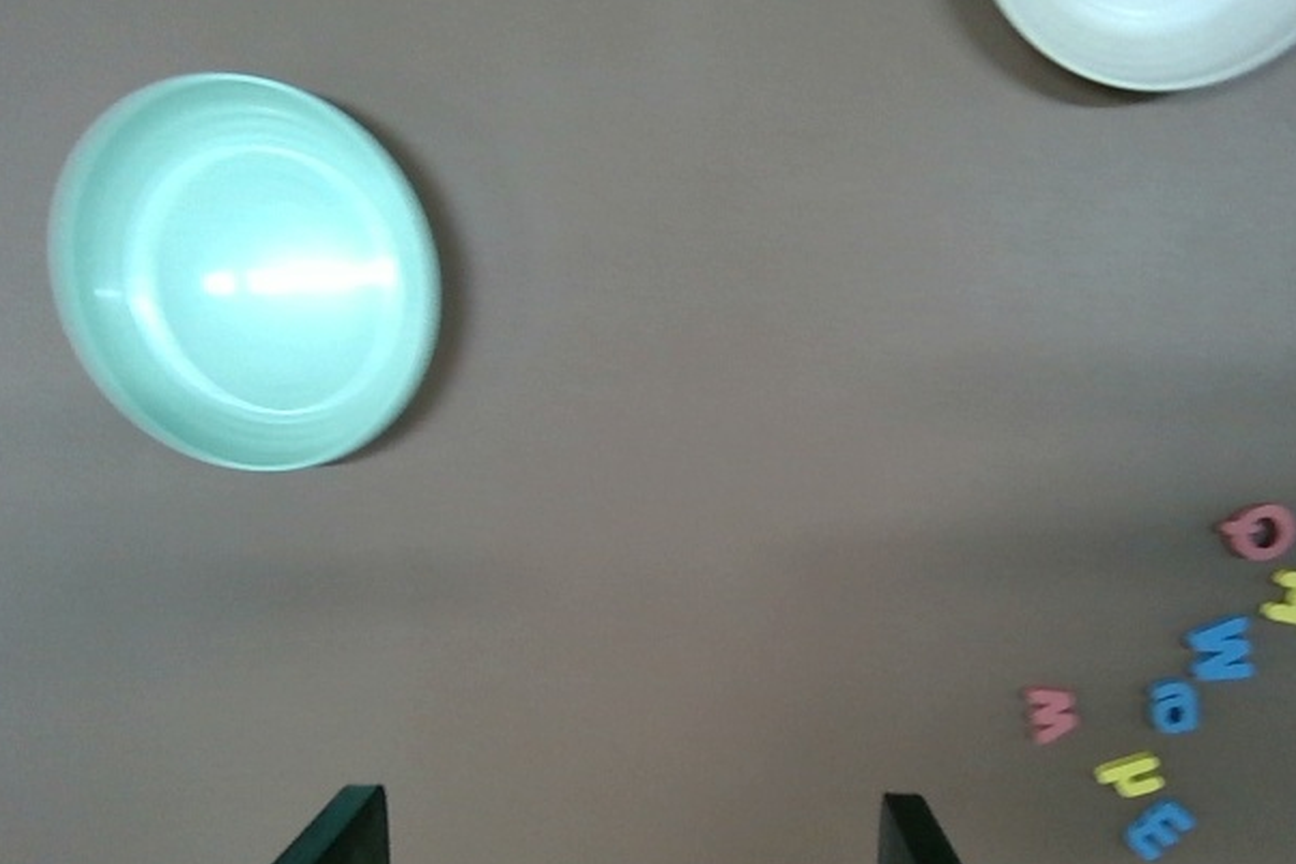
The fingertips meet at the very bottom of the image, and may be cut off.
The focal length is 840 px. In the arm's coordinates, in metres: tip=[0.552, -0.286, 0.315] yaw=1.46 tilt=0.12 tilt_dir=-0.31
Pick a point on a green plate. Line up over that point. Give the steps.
Green plate: pixel (243, 261)
Where the gripper would land: (683, 510)
Gap right in the picture ~ -0.236 m
Gap up in the picture ~ 0.143 m
Picture right, in the arm's axes = (cos(yaw), sin(yaw)) = (cos(1.46), sin(1.46)) = (0.111, 0.994)
Picture up, in the arm's axes = (-sin(yaw), cos(yaw)) = (-0.994, 0.111)
Move = gap right * picture right + gap up * picture up = -0.236 * (0.111, 0.994) + 0.143 * (-0.994, 0.111) = (-0.168, -0.219) m
New position = tip + move = (0.552, -0.286) + (-0.168, -0.219) = (0.384, -0.505) m
Length of the move = sqrt((-0.168)**2 + (-0.219)**2) = 0.276 m
Lined up before the move (within 0.02 m)? 0.276 >= 0.02, so no
